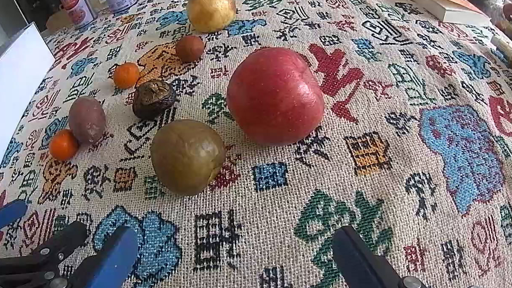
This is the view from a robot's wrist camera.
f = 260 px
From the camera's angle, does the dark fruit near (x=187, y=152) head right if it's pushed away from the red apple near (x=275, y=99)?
No
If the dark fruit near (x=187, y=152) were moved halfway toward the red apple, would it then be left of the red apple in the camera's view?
Yes
